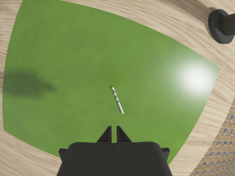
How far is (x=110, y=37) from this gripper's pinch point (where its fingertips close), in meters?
0.17

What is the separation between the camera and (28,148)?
296 millimetres

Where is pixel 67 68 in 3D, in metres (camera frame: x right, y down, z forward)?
(-0.101, -0.039, 0.248)

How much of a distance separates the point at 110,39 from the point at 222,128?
67.61 inches

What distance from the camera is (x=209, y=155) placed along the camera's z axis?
129.3cm

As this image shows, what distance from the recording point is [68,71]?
24.9 centimetres

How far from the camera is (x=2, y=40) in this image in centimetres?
21.9

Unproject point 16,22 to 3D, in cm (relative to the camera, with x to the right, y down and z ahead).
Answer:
(-23.2, -15.3, 21.2)

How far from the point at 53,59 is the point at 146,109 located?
0.23 m

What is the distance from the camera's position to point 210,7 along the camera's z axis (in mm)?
225

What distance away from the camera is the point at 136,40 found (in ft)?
0.79

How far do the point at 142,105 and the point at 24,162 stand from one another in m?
0.43

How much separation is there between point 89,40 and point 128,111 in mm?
167

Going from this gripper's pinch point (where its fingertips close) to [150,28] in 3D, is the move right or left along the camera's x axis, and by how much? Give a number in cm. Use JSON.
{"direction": "right", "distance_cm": 6.9}

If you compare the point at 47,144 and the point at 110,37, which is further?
the point at 47,144

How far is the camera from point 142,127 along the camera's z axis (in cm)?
28.9

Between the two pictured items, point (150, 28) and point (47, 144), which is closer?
point (150, 28)

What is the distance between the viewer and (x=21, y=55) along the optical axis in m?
0.23

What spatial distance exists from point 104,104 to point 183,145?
0.26 metres

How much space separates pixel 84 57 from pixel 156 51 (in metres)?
0.14

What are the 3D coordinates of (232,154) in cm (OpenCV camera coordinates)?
(195.2, 111.7, 138.1)

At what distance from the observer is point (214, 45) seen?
25.0 cm

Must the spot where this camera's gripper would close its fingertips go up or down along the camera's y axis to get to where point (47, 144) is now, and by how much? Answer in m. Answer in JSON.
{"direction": "down", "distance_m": 0.102}
